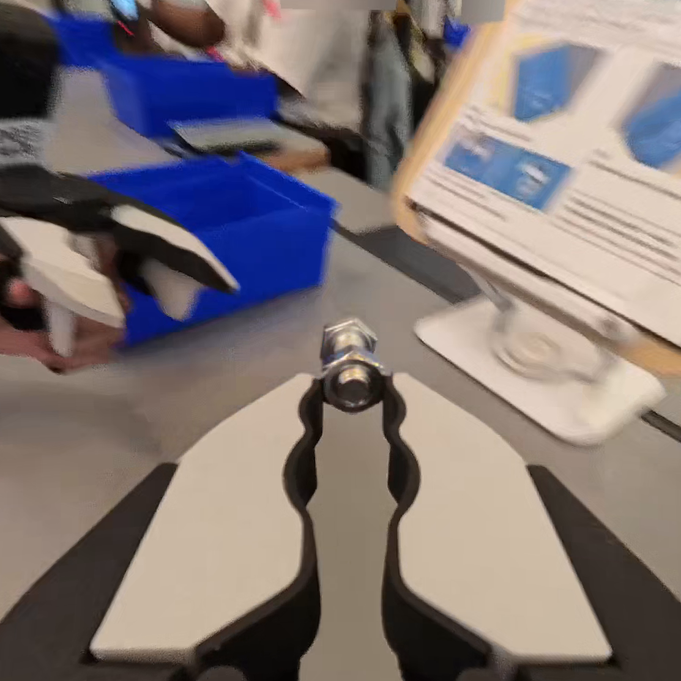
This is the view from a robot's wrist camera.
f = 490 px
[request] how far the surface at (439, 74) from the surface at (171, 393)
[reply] roughly 114.0 cm
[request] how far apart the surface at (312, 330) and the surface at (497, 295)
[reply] roughly 21.1 cm
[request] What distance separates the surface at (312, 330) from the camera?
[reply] roughly 55.5 cm
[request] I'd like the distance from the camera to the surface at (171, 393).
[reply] roughly 45.6 cm
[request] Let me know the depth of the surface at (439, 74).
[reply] roughly 128.8 cm
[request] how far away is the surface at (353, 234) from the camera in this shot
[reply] roughly 78.2 cm
